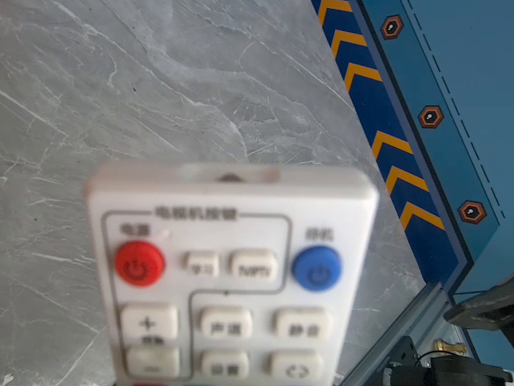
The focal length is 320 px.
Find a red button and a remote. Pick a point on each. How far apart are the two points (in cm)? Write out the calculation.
Red button: at (140, 259), depth ≈ 5.5 cm
Remote: at (229, 249), depth ≈ 5.5 cm
Gap in the image plane ≈ 1.5 cm
Depth gap = 5.5 − 5.5 = 0.0 cm
Total distance = √(gap in the image plane² + depth gap²) = √(1.5² + 0.0²) = 1.5 cm
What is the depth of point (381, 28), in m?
0.70
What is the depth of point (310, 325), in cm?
6.0
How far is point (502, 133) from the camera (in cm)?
59.2
